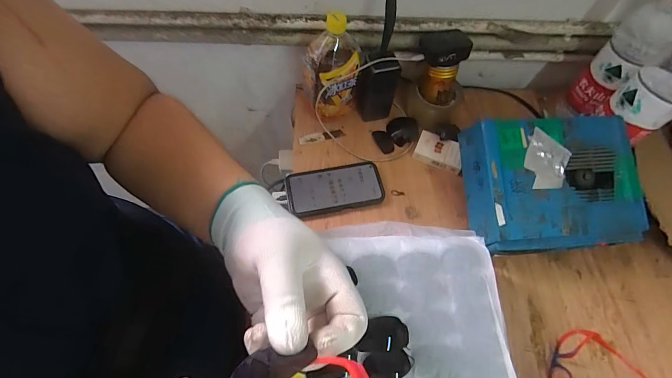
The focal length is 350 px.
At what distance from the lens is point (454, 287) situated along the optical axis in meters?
0.420

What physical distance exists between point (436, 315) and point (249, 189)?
268 millimetres

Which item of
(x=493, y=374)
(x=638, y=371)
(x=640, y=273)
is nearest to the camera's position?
(x=493, y=374)

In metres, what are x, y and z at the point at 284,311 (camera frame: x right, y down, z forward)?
(-0.030, 0.071, 0.201)

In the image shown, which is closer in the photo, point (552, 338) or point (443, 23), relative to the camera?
point (552, 338)

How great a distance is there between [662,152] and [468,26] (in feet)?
1.360

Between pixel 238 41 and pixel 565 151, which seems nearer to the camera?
pixel 565 151

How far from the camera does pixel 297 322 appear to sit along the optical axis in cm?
20.0

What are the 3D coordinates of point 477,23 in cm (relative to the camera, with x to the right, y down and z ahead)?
(25.3, -29.6, 62.0)

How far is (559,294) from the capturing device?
54.4 centimetres

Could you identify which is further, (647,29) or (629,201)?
(647,29)

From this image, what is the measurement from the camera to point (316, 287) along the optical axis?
23.3 cm

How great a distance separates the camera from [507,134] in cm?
51.2

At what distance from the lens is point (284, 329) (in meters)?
0.195

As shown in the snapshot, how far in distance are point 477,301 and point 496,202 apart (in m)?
0.153

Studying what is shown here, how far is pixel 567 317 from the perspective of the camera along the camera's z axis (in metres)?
0.529

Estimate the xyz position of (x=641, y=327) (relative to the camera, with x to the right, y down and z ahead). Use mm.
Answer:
(465, 211, 529)

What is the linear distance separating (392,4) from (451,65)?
144 millimetres

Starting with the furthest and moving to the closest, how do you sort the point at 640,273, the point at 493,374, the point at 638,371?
the point at 640,273
the point at 638,371
the point at 493,374

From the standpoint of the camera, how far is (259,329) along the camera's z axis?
0.217 metres

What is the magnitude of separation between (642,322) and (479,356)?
34.9 cm

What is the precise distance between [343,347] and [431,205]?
0.448 m

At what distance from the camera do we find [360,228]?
1.562 feet
